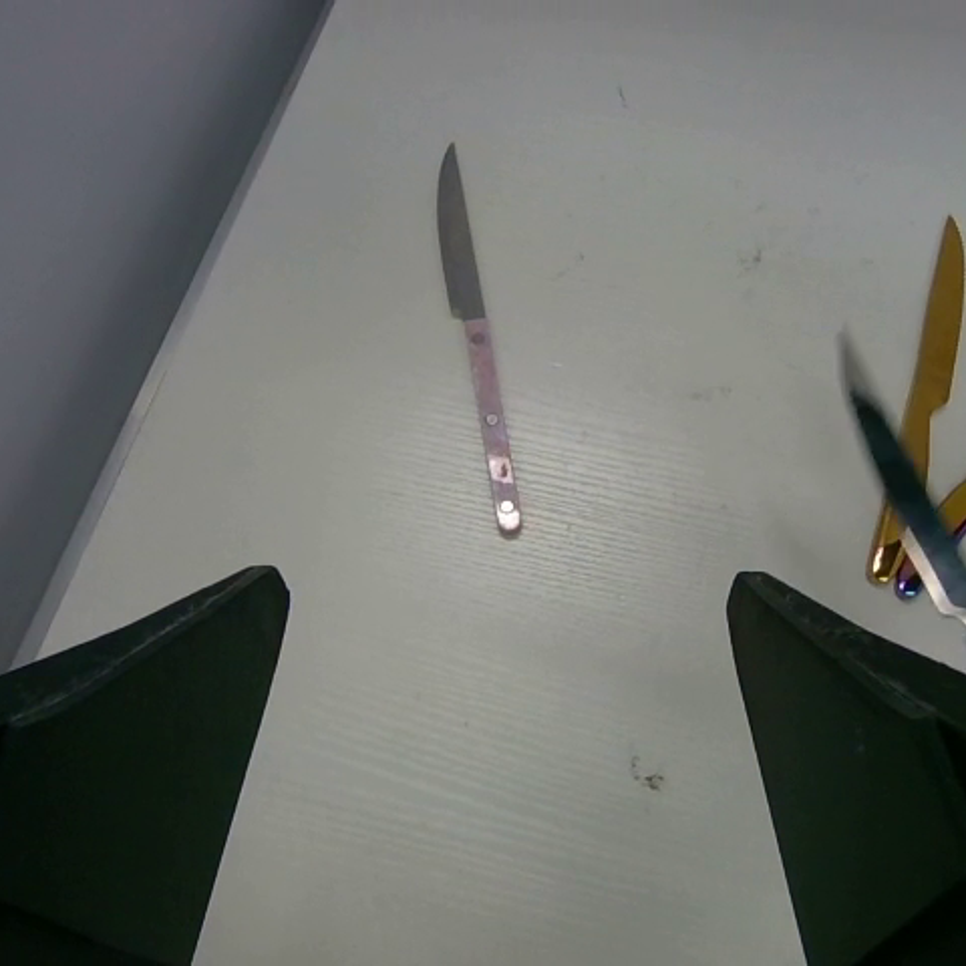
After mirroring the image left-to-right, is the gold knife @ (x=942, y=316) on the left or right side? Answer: Left
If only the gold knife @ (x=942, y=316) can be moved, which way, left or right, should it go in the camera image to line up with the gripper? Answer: Left
